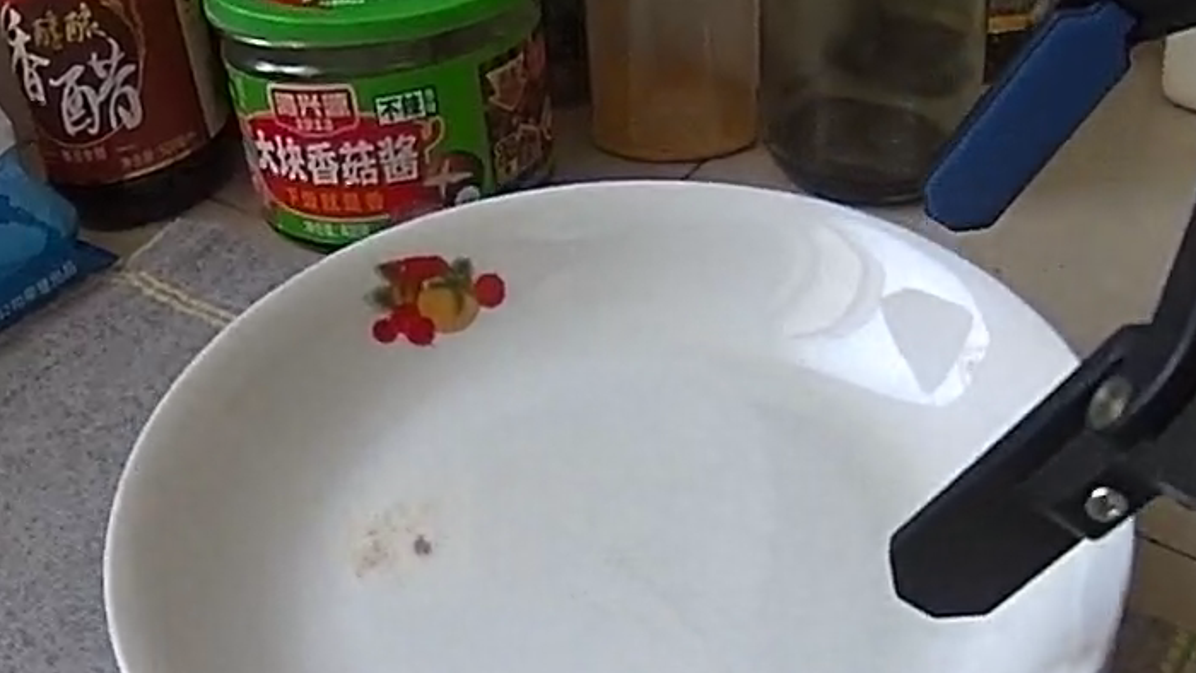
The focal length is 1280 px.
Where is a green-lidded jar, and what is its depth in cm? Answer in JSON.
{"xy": [378, 26], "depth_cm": 32.1}
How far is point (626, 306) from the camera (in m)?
0.290
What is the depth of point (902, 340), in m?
0.263
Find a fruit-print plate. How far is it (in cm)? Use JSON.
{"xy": [501, 588], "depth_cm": 24.8}
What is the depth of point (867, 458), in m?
0.260
